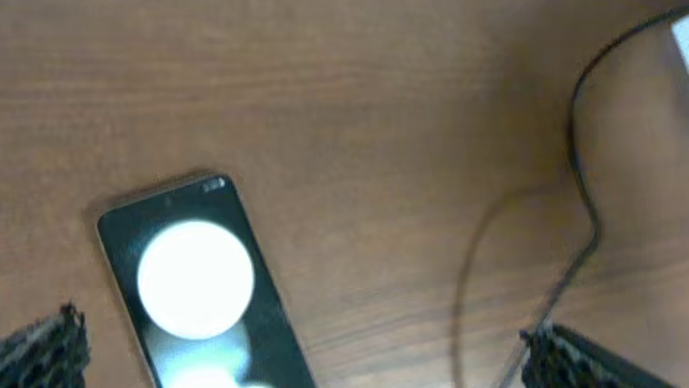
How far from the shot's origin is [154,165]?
0.800 feet

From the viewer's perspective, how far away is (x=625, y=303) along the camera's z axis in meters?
0.36

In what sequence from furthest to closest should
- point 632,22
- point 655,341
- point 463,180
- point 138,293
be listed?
point 632,22, point 655,341, point 463,180, point 138,293

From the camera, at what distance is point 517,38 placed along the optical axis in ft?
1.28

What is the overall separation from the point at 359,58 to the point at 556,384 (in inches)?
10.25

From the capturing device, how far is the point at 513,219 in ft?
1.11

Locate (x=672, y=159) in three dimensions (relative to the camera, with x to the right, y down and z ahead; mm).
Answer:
(288, -31, 432)

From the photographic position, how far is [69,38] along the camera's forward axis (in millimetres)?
241

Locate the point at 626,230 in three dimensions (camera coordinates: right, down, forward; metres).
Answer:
(0.219, 0.028, 0.383)

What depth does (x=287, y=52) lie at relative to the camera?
0.30m

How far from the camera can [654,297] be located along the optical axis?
37.6cm

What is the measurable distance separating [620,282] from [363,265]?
212mm

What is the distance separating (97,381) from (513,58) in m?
0.35

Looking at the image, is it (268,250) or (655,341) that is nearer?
(268,250)

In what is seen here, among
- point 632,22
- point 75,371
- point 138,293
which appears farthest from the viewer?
point 632,22

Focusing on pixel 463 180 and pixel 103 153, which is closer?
pixel 103 153

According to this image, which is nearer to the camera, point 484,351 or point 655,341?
point 484,351

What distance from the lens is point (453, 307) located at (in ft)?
0.98

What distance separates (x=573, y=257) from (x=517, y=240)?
0.05 meters

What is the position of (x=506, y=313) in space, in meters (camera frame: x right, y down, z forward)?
(0.103, 0.077, 0.314)

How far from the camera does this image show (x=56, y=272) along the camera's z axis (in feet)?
0.70

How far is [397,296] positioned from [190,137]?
0.490 feet

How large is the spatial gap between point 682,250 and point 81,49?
1.517 feet
